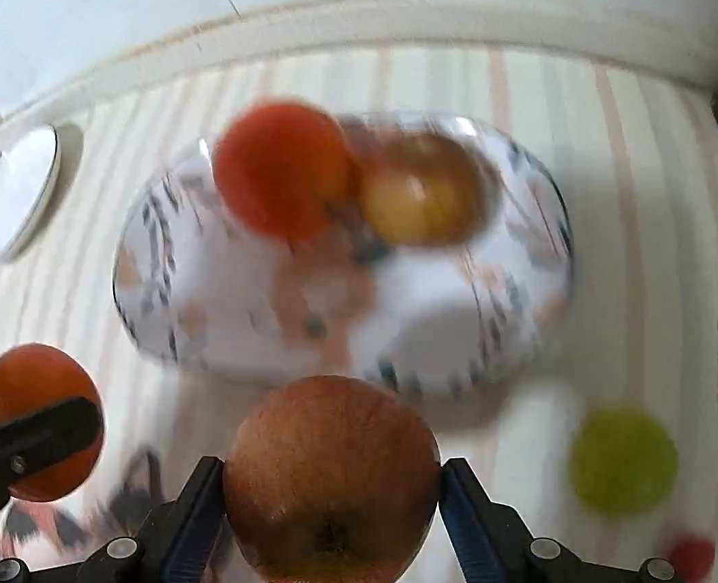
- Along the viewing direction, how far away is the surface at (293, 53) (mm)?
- 316 millimeters.
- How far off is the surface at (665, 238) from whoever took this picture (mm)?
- I'd say 210 millimeters.
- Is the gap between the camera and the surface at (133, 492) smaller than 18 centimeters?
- no
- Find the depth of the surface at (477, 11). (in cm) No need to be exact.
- Estimated at 25 centimeters.
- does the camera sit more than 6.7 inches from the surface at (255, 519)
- no
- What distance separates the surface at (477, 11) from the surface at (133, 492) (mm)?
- It's about 417 millimeters.
